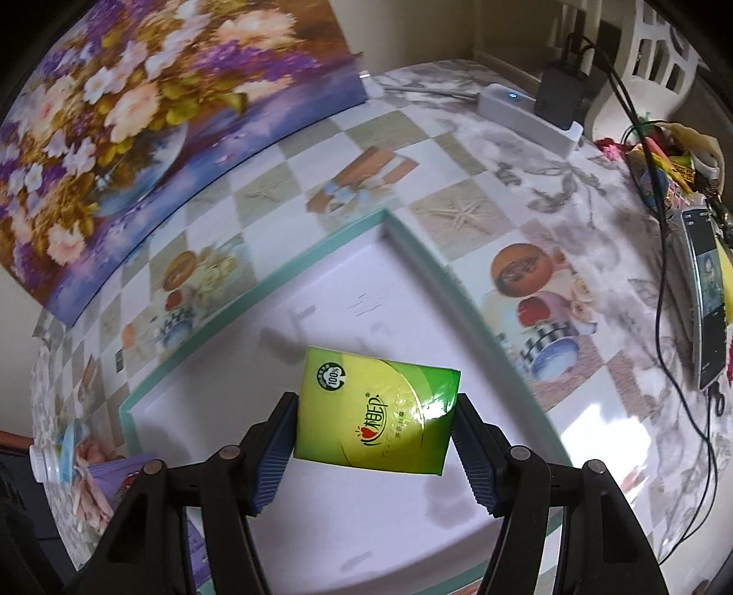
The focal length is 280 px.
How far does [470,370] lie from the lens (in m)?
0.167

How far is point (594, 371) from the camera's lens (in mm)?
151

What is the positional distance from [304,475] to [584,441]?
195 millimetres

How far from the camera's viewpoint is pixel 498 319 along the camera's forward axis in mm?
174

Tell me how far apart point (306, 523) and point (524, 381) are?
16.8cm

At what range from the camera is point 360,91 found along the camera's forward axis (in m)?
0.248

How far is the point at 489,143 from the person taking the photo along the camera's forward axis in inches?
8.55

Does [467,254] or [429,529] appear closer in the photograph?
[429,529]

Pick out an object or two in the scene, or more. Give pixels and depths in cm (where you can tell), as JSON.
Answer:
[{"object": "phone", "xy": [706, 302]}, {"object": "white power box", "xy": [527, 115], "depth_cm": 19.3}, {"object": "floral painting", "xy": [138, 115]}]

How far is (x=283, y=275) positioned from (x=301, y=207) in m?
0.080

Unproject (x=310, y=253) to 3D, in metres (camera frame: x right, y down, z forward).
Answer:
(-0.040, -0.045, 0.178)

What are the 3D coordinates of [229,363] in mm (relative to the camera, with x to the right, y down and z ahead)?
(-109, 32, 195)

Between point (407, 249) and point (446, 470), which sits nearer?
point (446, 470)

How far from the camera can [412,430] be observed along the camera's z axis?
104mm

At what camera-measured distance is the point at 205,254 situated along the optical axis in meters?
0.233

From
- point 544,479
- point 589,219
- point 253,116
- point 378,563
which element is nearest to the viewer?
point 544,479

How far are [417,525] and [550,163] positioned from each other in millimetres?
327

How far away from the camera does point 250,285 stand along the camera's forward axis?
0.213 metres
